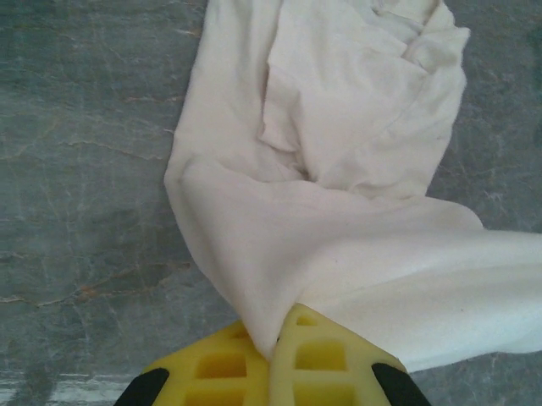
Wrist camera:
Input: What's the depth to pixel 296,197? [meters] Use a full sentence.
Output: The depth at pixel 296,197 is 0.251 metres.
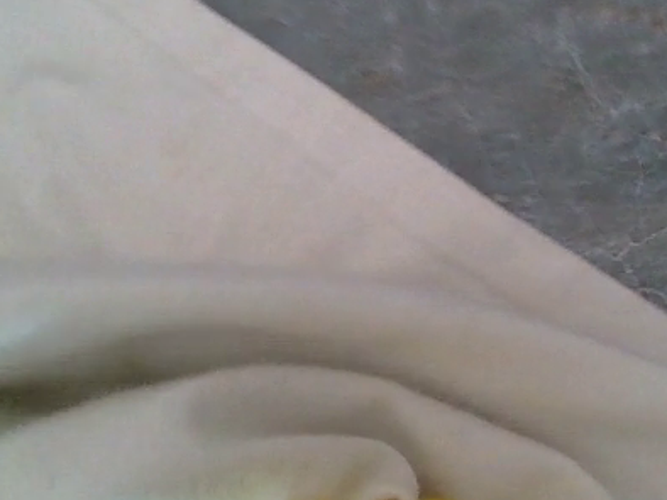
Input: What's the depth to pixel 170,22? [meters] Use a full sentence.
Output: The depth at pixel 170,22 is 0.219 metres.
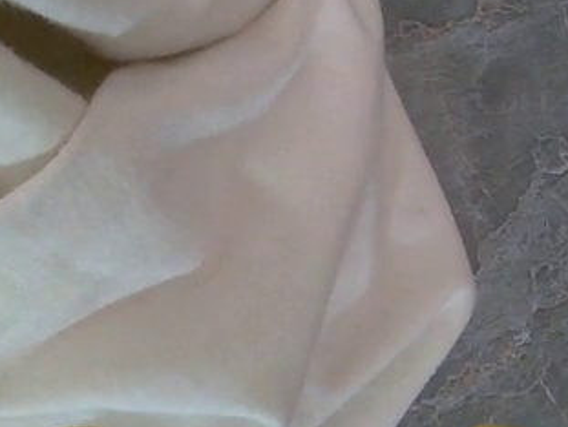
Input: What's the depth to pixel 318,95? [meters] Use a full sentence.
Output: The depth at pixel 318,95 is 0.150 metres.
